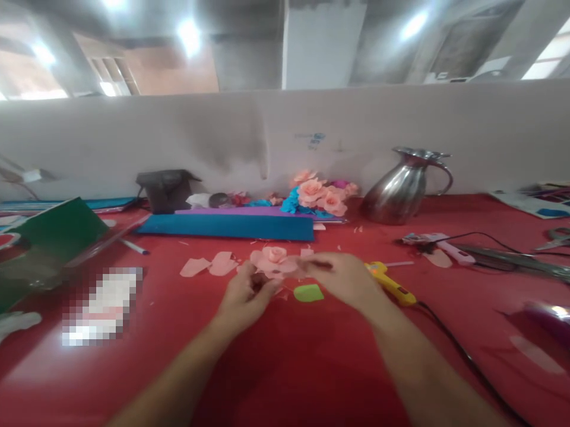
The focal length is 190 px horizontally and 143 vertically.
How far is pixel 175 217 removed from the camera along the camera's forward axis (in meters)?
0.523

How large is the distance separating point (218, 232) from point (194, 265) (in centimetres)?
13.1

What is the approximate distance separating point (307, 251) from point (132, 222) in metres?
0.550

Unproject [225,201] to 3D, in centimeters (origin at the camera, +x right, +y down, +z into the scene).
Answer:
(-20.3, -5.3, 61.3)

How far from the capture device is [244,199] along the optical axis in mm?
631

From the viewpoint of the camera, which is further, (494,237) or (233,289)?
(494,237)

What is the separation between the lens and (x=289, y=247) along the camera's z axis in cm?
46.3

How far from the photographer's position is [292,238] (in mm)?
499

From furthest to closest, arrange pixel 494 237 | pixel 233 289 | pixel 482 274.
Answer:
1. pixel 494 237
2. pixel 482 274
3. pixel 233 289

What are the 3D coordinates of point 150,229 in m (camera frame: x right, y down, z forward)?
(-0.388, 0.062, 0.497)

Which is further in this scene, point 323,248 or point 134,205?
point 134,205

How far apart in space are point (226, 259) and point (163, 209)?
33.7cm

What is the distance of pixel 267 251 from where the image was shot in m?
0.266

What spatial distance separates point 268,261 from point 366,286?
123 millimetres

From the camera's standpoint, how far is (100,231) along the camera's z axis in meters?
0.472

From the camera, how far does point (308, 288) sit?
1.164ft

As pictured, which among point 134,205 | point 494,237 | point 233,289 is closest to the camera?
point 233,289

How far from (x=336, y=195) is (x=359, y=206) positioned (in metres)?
0.164

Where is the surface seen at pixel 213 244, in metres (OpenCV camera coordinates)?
(-0.187, 0.106, 0.466)

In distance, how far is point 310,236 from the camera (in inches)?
19.74

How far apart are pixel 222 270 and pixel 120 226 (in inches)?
15.71

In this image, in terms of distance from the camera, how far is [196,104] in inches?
18.99
